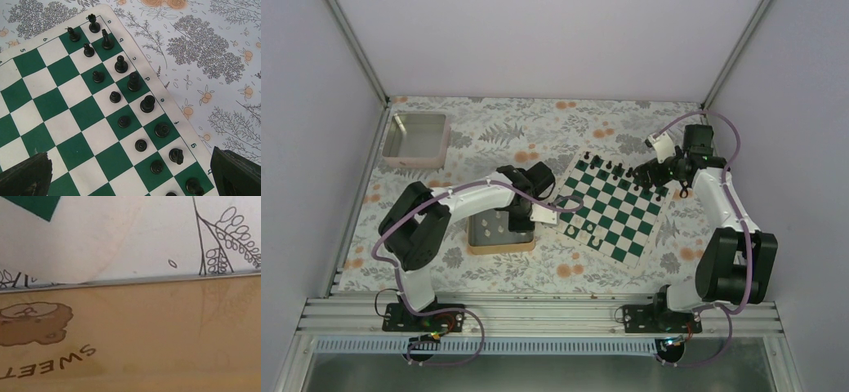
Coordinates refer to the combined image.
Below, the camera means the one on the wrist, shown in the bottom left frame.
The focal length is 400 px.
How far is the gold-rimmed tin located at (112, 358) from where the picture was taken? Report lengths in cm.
7.9 centimetres
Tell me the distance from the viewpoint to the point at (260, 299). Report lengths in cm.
9.8 centimetres
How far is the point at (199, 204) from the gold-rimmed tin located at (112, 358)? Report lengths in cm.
4.9 centimetres
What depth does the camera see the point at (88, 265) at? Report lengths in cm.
11.0 centimetres
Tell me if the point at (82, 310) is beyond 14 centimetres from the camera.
no
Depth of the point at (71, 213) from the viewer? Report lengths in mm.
104 millimetres
